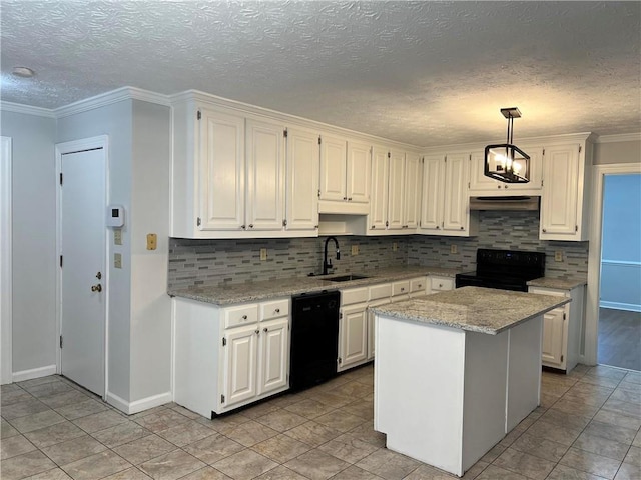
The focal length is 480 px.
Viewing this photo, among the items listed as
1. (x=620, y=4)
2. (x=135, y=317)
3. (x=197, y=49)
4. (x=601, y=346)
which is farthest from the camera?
(x=601, y=346)

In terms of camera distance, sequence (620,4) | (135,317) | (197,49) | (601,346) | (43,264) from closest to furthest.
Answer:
1. (620,4)
2. (197,49)
3. (135,317)
4. (43,264)
5. (601,346)

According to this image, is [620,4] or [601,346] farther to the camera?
[601,346]

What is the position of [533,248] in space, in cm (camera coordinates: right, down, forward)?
(233, 9, 521)

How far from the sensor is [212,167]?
11.5ft

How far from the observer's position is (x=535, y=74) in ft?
8.94

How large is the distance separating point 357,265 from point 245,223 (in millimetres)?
1974

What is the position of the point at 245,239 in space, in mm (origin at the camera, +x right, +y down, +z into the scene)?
(-659, -4, 4211)

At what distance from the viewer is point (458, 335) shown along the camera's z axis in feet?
8.73

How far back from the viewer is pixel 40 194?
13.4 ft

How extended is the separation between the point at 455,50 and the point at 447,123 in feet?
5.95

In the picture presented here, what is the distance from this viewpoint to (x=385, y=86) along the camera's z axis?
304 cm

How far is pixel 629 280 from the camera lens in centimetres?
800

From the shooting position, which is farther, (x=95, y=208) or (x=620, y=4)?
(x=95, y=208)

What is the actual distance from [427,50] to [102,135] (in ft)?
8.22

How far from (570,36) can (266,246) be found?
9.57 ft

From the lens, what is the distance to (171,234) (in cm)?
360

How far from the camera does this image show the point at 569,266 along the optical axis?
4.96m

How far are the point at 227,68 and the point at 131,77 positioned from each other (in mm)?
700

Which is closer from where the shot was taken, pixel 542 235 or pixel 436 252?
pixel 542 235

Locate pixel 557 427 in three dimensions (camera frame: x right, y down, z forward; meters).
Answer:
(1.67, 1.32, 3.36)

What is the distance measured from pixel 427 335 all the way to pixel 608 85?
74.7 inches

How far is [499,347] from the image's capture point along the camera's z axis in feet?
10.0
